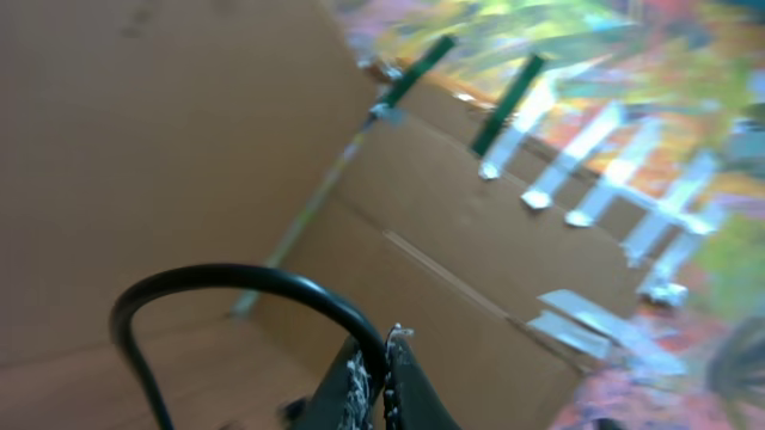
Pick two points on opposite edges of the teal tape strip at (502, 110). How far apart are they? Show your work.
Physical size: about 30.5 cm
Endpoints: (475, 152), (539, 56)
Size in the image = sqrt((539 - 475)^2 + (152 - 56)^2) = 115 px
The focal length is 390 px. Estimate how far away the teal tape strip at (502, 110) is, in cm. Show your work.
Distance = focal length * physical size / size in the image = 390 * 30.5 / 115 = 103.4 cm
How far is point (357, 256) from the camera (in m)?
1.086
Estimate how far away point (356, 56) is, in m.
0.888
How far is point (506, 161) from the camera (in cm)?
101.0
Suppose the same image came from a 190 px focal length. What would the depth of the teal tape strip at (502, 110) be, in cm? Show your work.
Distance = focal length * physical size / size in the image = 190 * 30.5 / 115 = 50.4 cm
